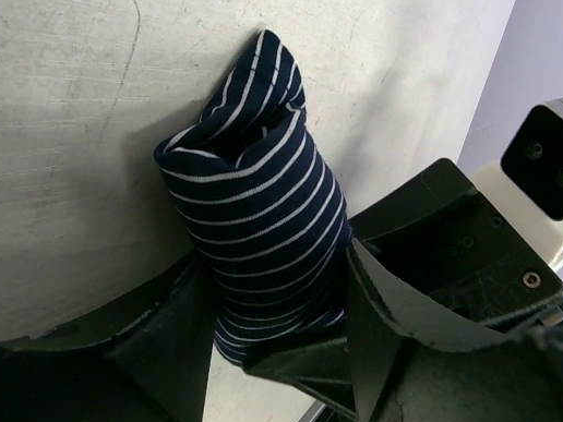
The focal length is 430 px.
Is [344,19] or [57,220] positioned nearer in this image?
[57,220]

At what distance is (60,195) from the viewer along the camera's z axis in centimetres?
9.8

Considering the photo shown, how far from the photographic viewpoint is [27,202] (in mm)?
92

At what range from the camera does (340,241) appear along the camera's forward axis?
13.7cm

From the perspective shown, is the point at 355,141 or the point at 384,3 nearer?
the point at 384,3

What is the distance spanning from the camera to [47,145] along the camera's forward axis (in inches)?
3.56

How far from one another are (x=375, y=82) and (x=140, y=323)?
0.192 metres

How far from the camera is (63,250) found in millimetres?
104

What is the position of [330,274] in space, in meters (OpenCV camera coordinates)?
(0.015, 0.020, 0.137)

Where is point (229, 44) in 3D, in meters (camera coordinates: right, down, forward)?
(-0.015, -0.049, 0.124)

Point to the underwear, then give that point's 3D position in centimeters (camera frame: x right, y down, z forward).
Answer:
(259,218), at (-0.6, 0.2, 11.3)

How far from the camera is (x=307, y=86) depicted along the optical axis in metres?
0.171

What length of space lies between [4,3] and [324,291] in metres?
0.108

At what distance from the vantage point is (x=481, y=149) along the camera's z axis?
0.626 meters

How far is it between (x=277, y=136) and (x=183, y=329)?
0.053m

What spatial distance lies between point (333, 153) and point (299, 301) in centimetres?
10.3

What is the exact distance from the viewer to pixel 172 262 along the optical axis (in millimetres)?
141

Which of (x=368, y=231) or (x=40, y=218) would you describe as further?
(x=368, y=231)
